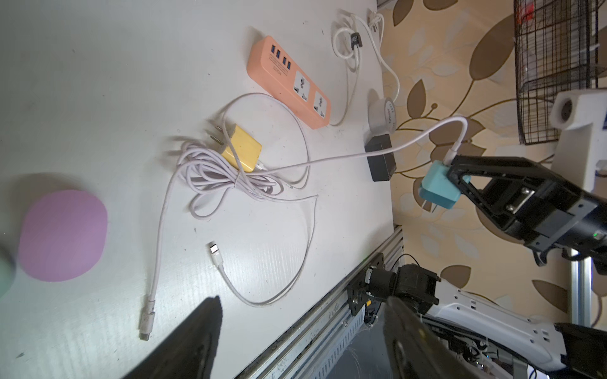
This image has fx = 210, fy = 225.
1. How wide should I open the fingers to get around the orange power strip? Answer in a sentence.
Measured across, the orange power strip comes to 2.3 in.
2. How long is the orange power strip please? Answer in a sentence.
Measured end to end, the orange power strip is approximately 6.2 in.
3. Distance of the teal charger seen at [439, 191] relative to the orange power strip seen at [272, 69]? Answer in a sentence.
Measured in 3D, the distance from the orange power strip seen at [272, 69] to the teal charger seen at [439, 191] is 10.5 in.
4. So how far away from us is the orange power strip in this picture? Answer in a sentence.
The orange power strip has a depth from the camera of 11.2 in.
